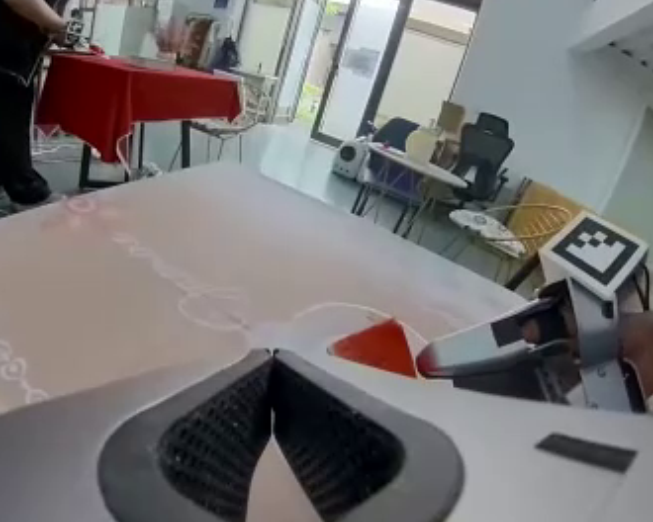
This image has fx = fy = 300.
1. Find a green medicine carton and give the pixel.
I don't see any green medicine carton in this image.
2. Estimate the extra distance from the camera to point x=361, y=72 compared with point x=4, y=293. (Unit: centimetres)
approx. 359 cm
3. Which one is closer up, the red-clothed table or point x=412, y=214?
the red-clothed table
